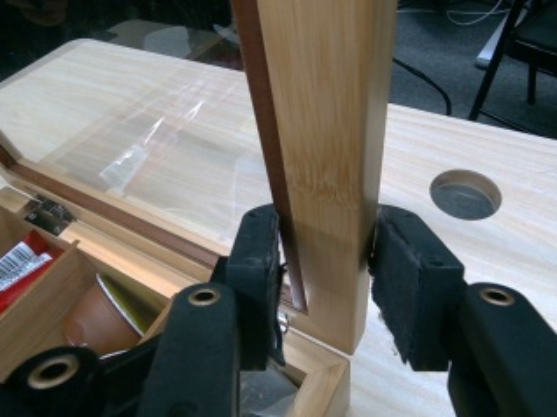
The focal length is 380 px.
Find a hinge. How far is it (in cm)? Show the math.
Pixel: (48, 214)
Edge pixels: (43, 228), (55, 203)
Span in the image = sqrt((55 - 43)**2 + (228 - 203)**2) = 28 px
Physical span ~ 1.5 cm
Distance = focal length * physical span / span in the image = 380 * 1.5 / 28 = 20.4 cm
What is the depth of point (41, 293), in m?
0.19
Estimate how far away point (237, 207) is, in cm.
29.7
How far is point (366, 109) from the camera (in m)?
0.07
